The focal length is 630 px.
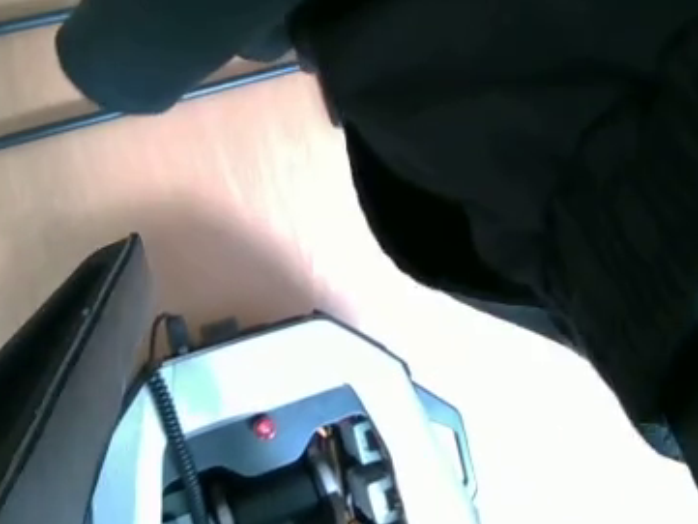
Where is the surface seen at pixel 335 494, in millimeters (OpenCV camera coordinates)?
(-20, 340, 922)

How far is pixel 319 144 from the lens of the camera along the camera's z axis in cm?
114.8

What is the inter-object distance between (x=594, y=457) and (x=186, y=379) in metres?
0.937

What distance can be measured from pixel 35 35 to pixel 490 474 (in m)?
1.120

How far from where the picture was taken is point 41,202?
98.3cm

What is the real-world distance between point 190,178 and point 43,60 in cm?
28.5

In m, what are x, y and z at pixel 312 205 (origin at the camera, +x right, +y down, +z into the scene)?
(-0.066, -0.101, 1.138)

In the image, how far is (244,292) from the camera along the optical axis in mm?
1089

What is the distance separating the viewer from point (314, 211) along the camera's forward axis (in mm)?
1139

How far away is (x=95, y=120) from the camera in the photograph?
3.300 feet

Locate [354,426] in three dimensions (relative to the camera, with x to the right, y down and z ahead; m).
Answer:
(0.008, 0.251, 0.966)

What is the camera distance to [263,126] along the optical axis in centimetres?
111.2

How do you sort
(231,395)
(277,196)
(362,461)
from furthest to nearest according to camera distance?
(277,196) > (362,461) > (231,395)

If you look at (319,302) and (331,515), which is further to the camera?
(319,302)

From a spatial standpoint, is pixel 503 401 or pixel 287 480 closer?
pixel 287 480

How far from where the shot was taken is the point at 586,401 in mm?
1333

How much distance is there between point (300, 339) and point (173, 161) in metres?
0.406

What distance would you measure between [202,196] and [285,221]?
14.9 centimetres

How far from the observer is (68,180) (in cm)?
99.8

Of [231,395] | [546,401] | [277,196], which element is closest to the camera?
[231,395]

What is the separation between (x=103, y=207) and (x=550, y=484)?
1012 millimetres

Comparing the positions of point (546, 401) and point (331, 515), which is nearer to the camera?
point (331, 515)

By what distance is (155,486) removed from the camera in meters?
0.783
